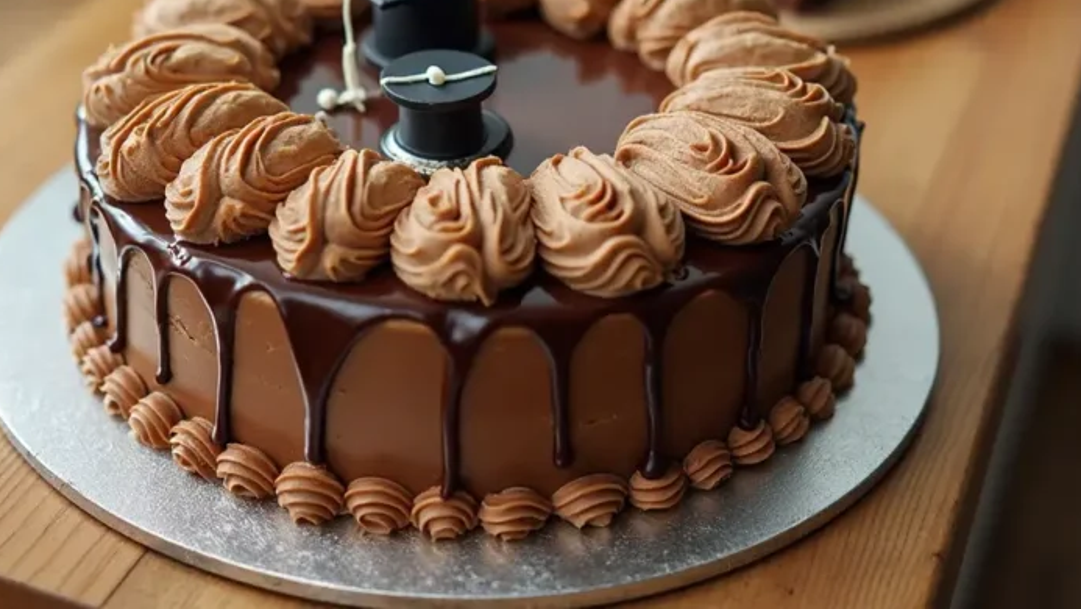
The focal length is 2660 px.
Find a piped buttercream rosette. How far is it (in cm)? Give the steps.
Pixel: (716, 175)
Edges: (626, 128), (799, 213)
Apparent size = √((799 − 626)² + (213 − 128)²) = 193 px
True size ≈ 5.2 cm
Distance from the camera = focal length × true size / apparent size = 2660 × 5.2 / 193 = 71.7 cm
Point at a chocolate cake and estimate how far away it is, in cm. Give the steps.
Pixel: (471, 266)
Edges: (69, 259), (843, 235)
Apparent size = √((843 − 69)² + (259 − 235)²) = 774 px
True size ≈ 21.0 cm
Distance from the camera = focal length × true size / apparent size = 2660 × 21.0 / 774 = 72.2 cm
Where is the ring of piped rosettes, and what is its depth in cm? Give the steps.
Pixel: (473, 210)
Edges: (103, 191), (850, 166)
Apparent size = √((850 − 103)² + (191 − 166)²) = 747 px
True size ≈ 20.5 cm
Distance from the camera = focal length × true size / apparent size = 2660 × 20.5 / 747 = 73.0 cm
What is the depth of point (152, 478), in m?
0.732
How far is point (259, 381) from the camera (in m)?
0.722
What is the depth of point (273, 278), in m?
0.703
